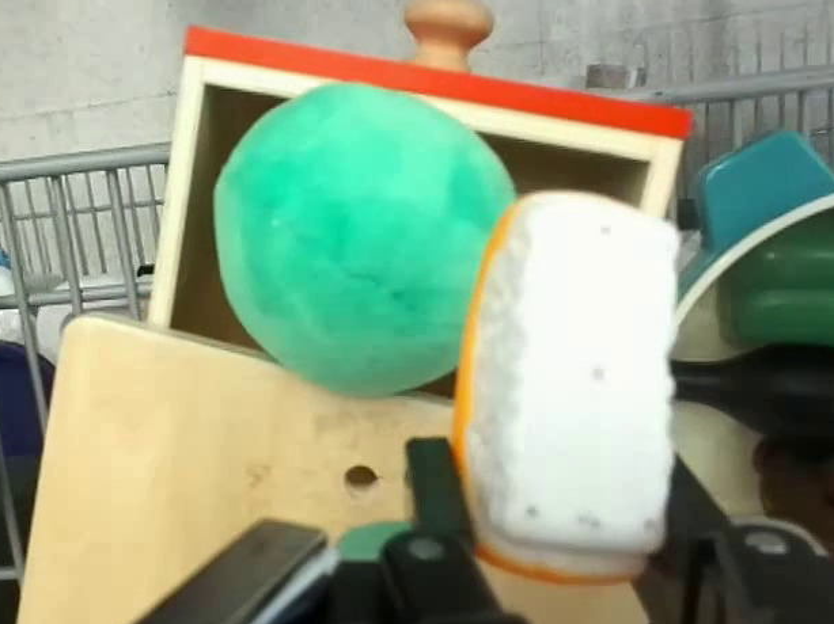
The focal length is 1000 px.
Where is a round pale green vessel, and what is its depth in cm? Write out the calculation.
Position in the image: (363, 186)
Opposite edges: (300, 374), (399, 94)
Apparent span = sqrt((399 - 300)^2 + (374 - 94)^2) = 297 px
True span: about 6.0 cm
Distance from the camera = focal length * true span / apparent span = 1000 * 6.0 / 297 = 20.2 cm
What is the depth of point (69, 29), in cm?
101.0
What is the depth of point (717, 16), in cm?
94.5
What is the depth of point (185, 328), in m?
0.244
